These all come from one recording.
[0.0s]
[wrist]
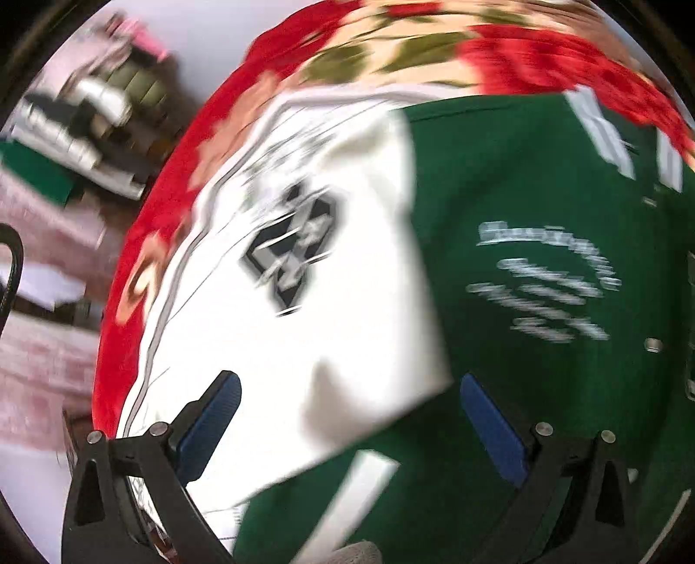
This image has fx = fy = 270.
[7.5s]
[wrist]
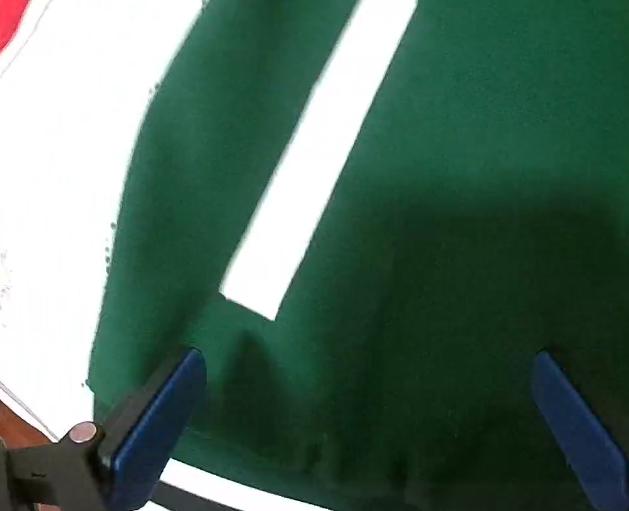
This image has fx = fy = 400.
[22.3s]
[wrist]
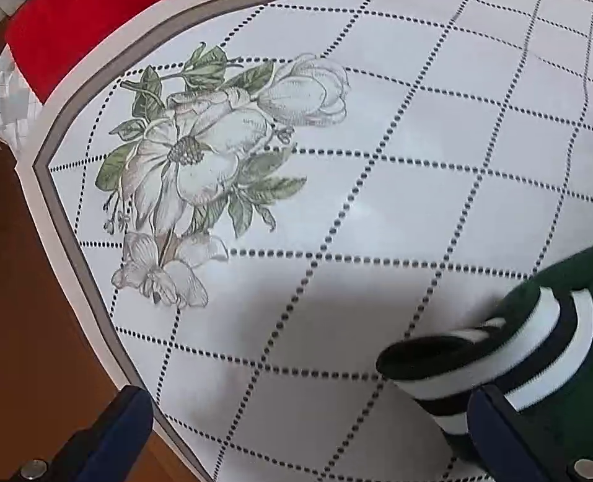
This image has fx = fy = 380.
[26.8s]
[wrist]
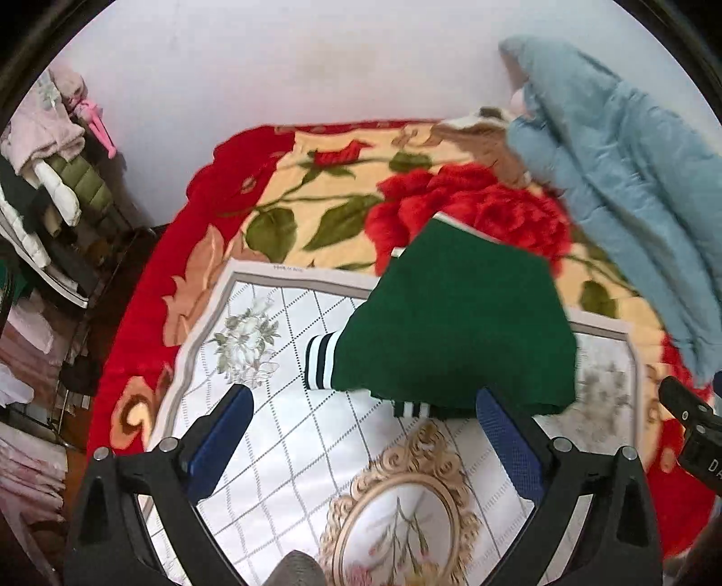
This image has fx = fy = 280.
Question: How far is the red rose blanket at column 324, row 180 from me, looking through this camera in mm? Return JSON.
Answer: {"result_mm": 621}

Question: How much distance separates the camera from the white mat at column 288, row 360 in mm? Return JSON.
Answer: {"result_mm": 393}

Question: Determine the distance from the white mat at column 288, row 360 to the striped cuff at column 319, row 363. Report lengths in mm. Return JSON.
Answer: {"result_mm": 84}

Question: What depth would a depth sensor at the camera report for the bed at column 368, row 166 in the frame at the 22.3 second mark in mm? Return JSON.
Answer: {"result_mm": 174}

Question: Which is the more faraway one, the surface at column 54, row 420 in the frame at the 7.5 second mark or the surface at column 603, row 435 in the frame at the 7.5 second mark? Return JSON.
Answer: {"result": "surface at column 54, row 420 in the frame at the 7.5 second mark"}

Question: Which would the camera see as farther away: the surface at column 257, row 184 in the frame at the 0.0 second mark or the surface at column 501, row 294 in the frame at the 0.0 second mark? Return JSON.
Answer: {"result": "surface at column 257, row 184 in the frame at the 0.0 second mark"}

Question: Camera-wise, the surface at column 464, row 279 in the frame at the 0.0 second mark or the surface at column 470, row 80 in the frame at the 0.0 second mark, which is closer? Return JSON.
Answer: {"result": "surface at column 464, row 279 in the frame at the 0.0 second mark"}

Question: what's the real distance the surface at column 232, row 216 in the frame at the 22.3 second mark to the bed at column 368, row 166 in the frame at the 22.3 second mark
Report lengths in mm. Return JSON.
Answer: {"result_mm": 67}

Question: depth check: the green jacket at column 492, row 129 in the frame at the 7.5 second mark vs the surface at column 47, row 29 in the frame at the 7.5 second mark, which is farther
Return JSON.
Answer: {"result": "surface at column 47, row 29 in the frame at the 7.5 second mark"}

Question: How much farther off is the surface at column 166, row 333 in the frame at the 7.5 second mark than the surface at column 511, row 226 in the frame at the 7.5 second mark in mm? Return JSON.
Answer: {"result_mm": 25}

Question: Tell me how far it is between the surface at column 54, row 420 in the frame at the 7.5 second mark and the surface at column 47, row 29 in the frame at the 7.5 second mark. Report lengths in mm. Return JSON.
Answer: {"result_mm": 302}

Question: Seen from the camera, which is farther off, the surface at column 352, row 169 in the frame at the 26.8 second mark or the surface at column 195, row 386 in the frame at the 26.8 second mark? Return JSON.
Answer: {"result": "surface at column 352, row 169 in the frame at the 26.8 second mark"}

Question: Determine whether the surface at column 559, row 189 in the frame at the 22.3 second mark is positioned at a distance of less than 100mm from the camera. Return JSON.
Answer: {"result": false}

